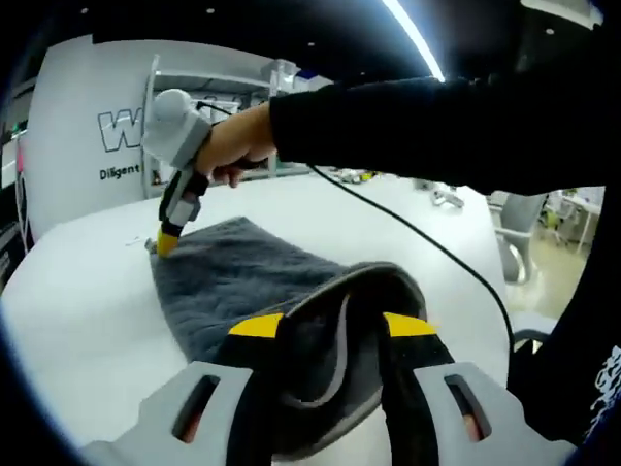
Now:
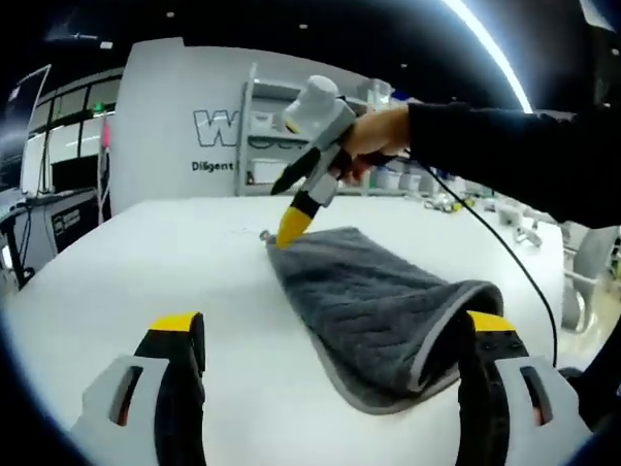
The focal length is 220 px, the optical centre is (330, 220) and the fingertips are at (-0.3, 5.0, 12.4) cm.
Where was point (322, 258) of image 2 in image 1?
[198, 261]
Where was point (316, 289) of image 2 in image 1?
[185, 305]
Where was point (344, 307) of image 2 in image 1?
[211, 329]
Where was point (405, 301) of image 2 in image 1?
[283, 309]
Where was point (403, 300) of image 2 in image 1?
[281, 309]
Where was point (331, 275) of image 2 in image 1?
[204, 284]
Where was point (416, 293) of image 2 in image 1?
[301, 295]
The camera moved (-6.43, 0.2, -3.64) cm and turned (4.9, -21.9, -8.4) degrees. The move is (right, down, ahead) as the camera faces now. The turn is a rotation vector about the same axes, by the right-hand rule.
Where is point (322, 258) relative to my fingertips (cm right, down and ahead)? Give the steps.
In image 1: (198, 261)
Lens distortion: too large to triangulate
Depth ≈ 31.1 cm
Right of the camera = (x - centre x) × depth / focal length = (322 - 330) × 31.1 / 220 = -1.1 cm
Down from the camera = (y - centre y) × depth / focal length = (258 - 220) × 31.1 / 220 = 5.4 cm
From the fingertips = (right, down, depth) - fingertips = (-1.1, 5.4, 31.1) - (-0.3, 5.0, 12.4) = (-0.8, 0.4, 18.7) cm
Between the fingers? no
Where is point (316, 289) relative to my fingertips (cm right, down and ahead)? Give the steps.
In image 1: (185, 305)
Lens distortion: too large to triangulate
Depth ≈ 23.4 cm
Right of the camera ≈ -1.5 cm
Down from the camera ≈ 7.6 cm
From the fingertips = (right, down, depth) - fingertips = (-1.5, 7.6, 23.4) - (-0.3, 5.0, 12.4) = (-1.2, 2.6, 11.0) cm
Between the fingers? no
